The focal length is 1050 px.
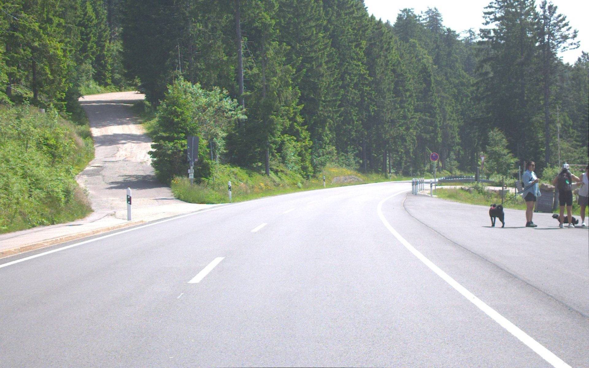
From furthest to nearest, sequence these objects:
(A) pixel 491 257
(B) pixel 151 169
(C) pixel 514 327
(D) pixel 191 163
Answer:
1. (B) pixel 151 169
2. (D) pixel 191 163
3. (A) pixel 491 257
4. (C) pixel 514 327

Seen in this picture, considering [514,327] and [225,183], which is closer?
[514,327]

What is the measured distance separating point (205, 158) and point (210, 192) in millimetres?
1839

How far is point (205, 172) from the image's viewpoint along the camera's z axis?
58.9 meters

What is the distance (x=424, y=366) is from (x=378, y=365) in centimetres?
36

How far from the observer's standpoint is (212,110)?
60334 millimetres

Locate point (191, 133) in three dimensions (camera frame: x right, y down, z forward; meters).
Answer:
(-5.62, -2.61, 58.64)

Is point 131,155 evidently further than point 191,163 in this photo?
Yes

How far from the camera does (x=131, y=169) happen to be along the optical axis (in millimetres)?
63405

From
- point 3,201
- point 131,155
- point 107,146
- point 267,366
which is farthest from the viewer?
point 107,146

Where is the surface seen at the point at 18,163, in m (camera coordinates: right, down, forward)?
(-9.10, -0.55, 34.88)

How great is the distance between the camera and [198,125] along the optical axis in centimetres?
5929

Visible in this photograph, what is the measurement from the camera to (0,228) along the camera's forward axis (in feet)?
86.5

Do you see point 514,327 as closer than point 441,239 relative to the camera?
Yes

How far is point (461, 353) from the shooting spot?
866cm

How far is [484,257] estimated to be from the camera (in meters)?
17.8

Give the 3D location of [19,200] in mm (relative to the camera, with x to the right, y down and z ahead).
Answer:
(-7863, 573, 30299)

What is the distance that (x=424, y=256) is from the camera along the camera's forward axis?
59.1ft

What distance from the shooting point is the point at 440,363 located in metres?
8.24

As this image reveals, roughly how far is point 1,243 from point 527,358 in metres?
15.7

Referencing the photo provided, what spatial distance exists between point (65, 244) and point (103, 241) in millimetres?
1486

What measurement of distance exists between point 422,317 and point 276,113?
68.8m

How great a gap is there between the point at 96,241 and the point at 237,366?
15121 mm
